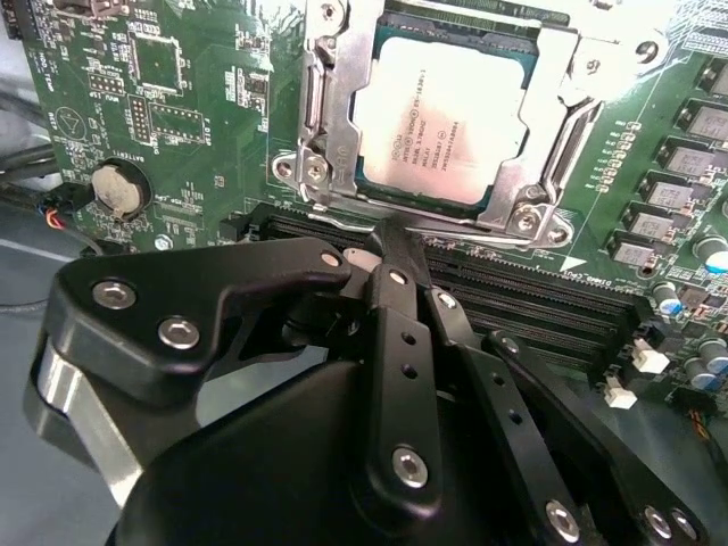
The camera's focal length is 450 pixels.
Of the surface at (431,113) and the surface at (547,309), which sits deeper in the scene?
The surface at (547,309)
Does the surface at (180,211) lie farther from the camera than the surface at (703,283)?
Yep
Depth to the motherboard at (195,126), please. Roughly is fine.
Roughly 156 mm
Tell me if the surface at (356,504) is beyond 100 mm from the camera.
Nope
